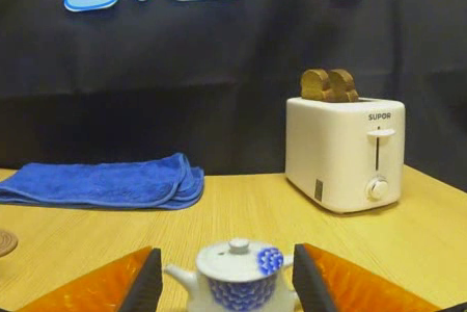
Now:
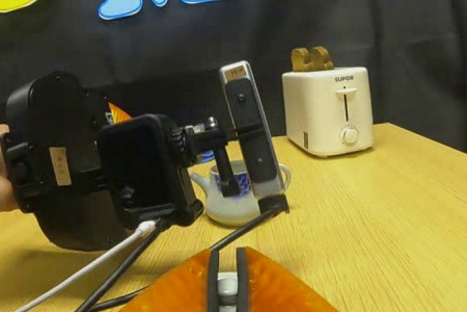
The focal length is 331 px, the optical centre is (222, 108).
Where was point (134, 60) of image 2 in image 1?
[101, 66]
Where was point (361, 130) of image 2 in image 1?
[391, 182]
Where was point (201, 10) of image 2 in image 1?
[193, 10]
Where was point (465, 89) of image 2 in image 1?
out of view
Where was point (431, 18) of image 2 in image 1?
[458, 44]
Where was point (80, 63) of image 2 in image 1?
[35, 64]
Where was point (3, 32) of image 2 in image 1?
out of view
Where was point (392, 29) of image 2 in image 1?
[413, 53]
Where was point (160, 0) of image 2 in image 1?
out of view
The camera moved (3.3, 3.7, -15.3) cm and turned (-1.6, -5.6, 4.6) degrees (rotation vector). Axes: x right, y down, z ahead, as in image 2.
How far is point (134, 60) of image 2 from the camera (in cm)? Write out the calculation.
Match in image 1: (101, 66)
Lens distortion: too large to triangulate
Estimated depth ≈ 74.9 cm
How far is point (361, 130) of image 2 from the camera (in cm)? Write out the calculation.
Match in image 1: (391, 182)
Lens distortion: too large to triangulate
Estimated depth ≈ 51.8 cm
